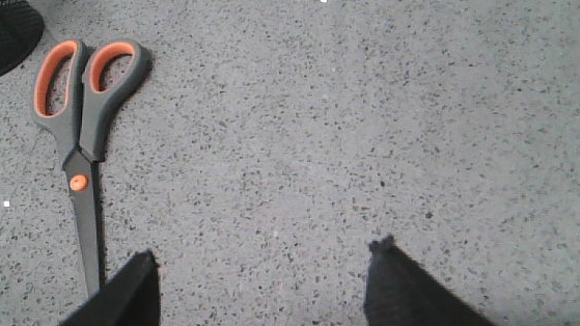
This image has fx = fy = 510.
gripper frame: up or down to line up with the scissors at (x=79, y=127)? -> down
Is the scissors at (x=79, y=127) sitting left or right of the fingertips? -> left
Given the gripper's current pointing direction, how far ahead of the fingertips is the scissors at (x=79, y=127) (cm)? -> 20.3
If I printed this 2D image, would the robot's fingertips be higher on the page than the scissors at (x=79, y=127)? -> no
